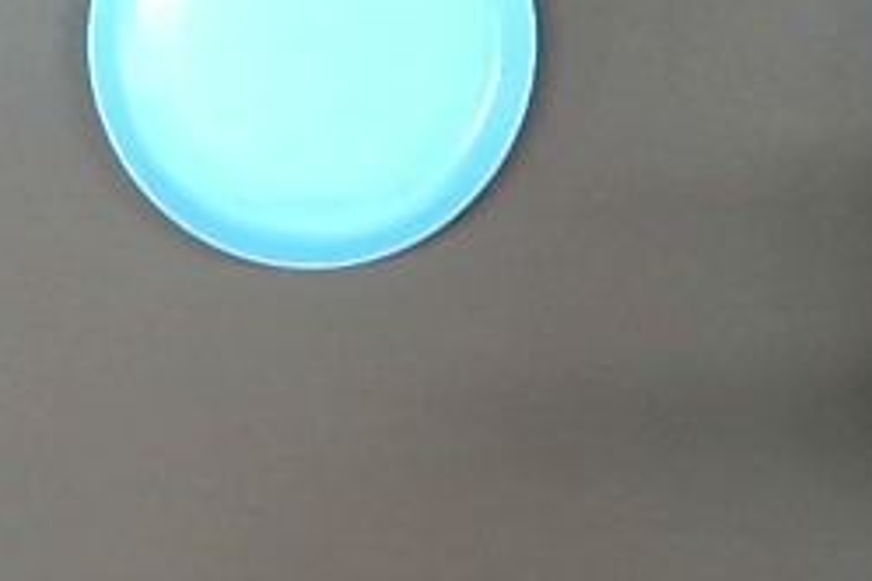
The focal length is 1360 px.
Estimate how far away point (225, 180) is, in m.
0.58
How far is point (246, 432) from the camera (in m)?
0.61
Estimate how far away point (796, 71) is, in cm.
57.0
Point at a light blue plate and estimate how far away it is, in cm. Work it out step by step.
Pixel: (309, 22)
Endpoints: (89, 42), (534, 42)
Apparent size = 534 - 89 = 445 px
Actual size ≈ 18.4 cm
Depth = focal length × actual size / apparent size = 1360 × 18.4 / 445 = 56.2 cm
